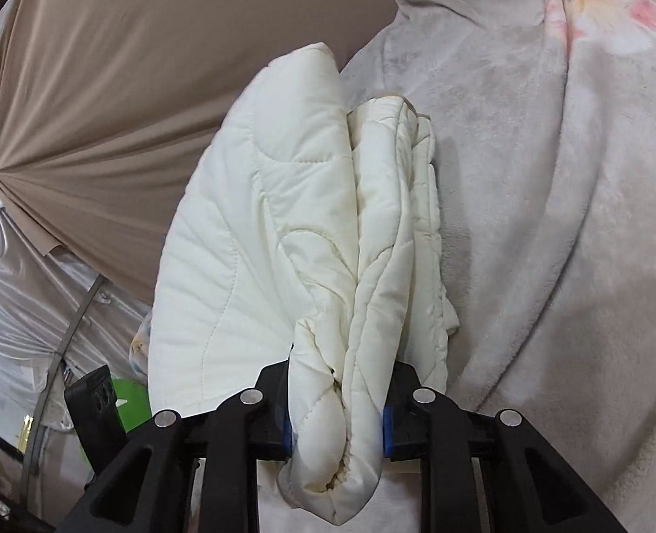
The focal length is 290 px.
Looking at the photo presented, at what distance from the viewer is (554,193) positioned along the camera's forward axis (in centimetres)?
10.0

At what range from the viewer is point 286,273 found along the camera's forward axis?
107 millimetres

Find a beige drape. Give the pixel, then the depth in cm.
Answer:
(130, 75), 42.9 cm

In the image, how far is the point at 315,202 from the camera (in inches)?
4.34

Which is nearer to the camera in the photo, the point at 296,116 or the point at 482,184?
the point at 296,116

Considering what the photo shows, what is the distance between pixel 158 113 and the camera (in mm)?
529

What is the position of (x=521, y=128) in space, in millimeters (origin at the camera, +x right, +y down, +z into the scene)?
(132, -96, 149)

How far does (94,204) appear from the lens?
0.714 meters

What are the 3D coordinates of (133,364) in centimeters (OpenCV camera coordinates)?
(-71.1, 35.1, 83.4)

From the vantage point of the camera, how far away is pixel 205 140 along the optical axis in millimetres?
624

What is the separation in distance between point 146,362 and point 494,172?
3.598ft

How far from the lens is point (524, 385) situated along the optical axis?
3.51 inches

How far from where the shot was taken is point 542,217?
108mm

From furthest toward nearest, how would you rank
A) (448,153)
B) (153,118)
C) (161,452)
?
(153,118) → (448,153) → (161,452)

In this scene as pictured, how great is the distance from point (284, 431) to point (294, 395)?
0.012m

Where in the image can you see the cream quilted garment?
[293, 247]

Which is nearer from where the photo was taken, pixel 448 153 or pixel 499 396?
pixel 499 396

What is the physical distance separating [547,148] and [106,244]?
1.210 metres

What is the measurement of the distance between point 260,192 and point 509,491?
5.56 inches
